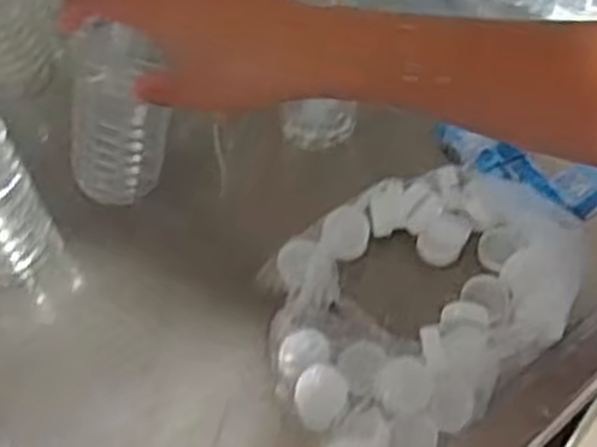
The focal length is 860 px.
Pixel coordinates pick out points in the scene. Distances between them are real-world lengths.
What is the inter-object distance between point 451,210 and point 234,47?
0.823ft

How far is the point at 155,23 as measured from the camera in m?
0.421

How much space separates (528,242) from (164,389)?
0.839 ft

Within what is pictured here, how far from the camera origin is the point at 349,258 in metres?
0.602

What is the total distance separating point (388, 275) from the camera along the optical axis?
23.68 inches

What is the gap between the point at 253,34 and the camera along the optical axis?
40.9 cm

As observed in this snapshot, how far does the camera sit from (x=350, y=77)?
1.359 feet

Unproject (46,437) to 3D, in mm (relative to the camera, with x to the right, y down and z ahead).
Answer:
(-149, 126, 560)

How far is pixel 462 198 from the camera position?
1.946 ft

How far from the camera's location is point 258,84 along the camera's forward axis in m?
0.420

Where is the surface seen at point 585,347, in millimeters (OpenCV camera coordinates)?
(187, 81, 553)

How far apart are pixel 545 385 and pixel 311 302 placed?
0.160 metres

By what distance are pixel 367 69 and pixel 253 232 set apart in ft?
1.247

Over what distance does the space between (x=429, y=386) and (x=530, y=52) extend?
224 millimetres

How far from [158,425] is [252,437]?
0.201 ft

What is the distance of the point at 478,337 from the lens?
1.784 feet

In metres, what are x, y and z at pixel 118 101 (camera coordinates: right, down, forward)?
(-0.102, -0.071, 0.505)

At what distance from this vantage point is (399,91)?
0.419 metres
